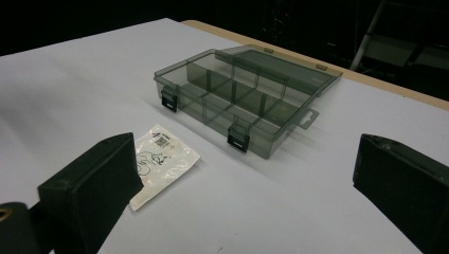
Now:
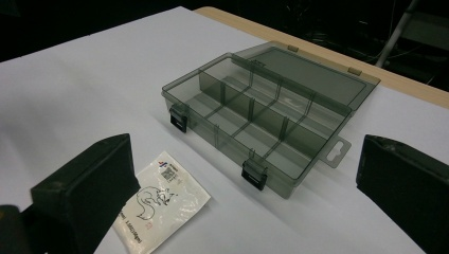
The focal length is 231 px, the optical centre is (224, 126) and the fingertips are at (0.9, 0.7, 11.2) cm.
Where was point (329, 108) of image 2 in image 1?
[300, 90]
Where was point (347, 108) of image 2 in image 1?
[315, 87]
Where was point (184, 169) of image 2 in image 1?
[176, 137]
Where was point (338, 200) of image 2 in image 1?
[311, 159]
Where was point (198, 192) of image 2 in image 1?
[189, 154]
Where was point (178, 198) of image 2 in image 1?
[171, 159]
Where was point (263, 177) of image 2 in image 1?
[246, 137]
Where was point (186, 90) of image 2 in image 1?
[176, 79]
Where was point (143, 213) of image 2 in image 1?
[140, 170]
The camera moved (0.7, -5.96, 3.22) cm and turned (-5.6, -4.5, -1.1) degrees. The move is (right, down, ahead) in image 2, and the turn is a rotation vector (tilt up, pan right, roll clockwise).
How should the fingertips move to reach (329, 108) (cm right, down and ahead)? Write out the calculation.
Match in image 1: (300, 90)
Lens distortion: small
With the camera's turn undone = (300, 90) rotated by (5.6, 4.5, 1.1) degrees = (323, 67)
Shift in y = 67 - 108 = -41 px
Pixels from centre = 67 - 126 = -59 px
Depth = (focal length * move down - pixels from centre * move ahead) / shift = (231 * (-5.96) - (-59) * 3.22) / (-41) = (-1376.76 - (-189.98)) / (-41) = -1186.78 / (-41) = 28.9 cm
Right of the camera ~ 13.4 cm
Down from the camera ~ -2.3 cm
From the fingertips = (right, down, depth) - fingertips = (13.4, -2.3, 28.9) - (0.9, 0.7, 11.2) = (12.5, -3.0, 17.7) cm
Between the fingers? no
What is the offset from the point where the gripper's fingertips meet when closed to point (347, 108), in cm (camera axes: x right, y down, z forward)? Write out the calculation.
Match in image 1: (315, 87)
Lens distortion: small
With the camera's turn undone = (315, 87) rotated by (5.6, 4.5, 1.1) degrees = (340, 64)
Shift in y = 64 - 108 = -44 px
Pixels from centre = 64 - 126 = -62 px
Depth = (focal length * move down - pixels from centre * move ahead) / shift = (231 * (-5.96) - (-62) * 3.22) / (-44) = (-1376.76 - (-199.64)) / (-44) = -1177.12 / (-44) = 26.8 cm
Right of the camera ~ 14.5 cm
Down from the camera ~ -2.1 cm
From the fingertips = (right, down, depth) - fingertips = (14.5, -2.1, 26.8) - (0.9, 0.7, 11.2) = (13.6, -2.8, 15.6) cm
Between the fingers? no
